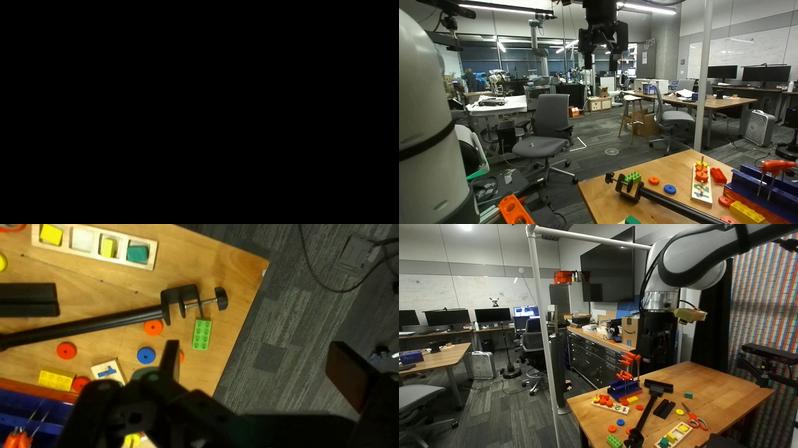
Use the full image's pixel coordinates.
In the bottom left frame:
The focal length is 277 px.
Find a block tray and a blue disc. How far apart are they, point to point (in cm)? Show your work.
Block tray: at (90, 254), depth ≈ 49.7 cm
Blue disc: at (146, 355), depth ≈ 58.2 cm
Gap across the image ≈ 21.2 cm
Depth gap = 58.2 − 49.7 = 8.5 cm
Total distance = √(gap across the image² + depth gap²) = √(21.2² + 8.5²) = 22.8 cm
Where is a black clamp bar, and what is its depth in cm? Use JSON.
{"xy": [110, 323], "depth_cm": 51.8}
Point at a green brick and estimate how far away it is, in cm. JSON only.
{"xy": [202, 334], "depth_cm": 56.4}
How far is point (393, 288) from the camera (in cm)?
145.3
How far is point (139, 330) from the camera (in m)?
0.572
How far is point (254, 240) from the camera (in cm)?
131.1
